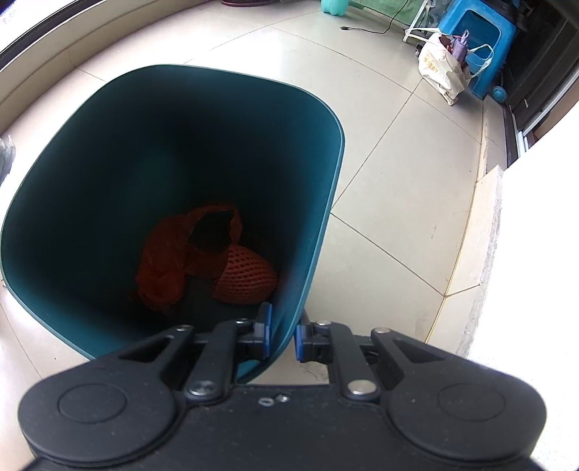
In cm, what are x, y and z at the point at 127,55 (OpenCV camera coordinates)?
(-49.3, -56.7, 56.4)

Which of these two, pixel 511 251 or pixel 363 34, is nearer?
pixel 511 251

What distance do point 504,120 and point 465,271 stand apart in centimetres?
74.4

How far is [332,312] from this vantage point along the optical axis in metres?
0.380

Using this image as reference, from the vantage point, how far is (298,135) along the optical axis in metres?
0.191

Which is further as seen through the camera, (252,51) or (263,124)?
(252,51)

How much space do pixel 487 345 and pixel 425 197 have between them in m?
0.321

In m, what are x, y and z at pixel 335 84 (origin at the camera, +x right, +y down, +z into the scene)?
(0.112, -0.392, 0.592)

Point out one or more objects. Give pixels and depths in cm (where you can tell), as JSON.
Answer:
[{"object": "raised white step", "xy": [525, 290]}, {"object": "orange plastic bag", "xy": [167, 265], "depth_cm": 31.0}, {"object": "blue stool", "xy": [478, 40]}, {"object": "beige bag", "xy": [440, 69], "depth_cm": 61.7}, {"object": "orange foam net", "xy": [246, 277]}]

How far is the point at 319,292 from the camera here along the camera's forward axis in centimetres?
38.8

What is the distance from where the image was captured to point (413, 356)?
7.5cm

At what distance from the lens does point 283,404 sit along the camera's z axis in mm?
53

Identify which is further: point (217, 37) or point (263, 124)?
point (217, 37)

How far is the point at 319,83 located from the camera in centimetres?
58.5

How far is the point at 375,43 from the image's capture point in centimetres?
74.5

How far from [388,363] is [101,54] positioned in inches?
41.25

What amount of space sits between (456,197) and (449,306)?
0.260m

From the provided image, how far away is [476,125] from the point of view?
0.664 m
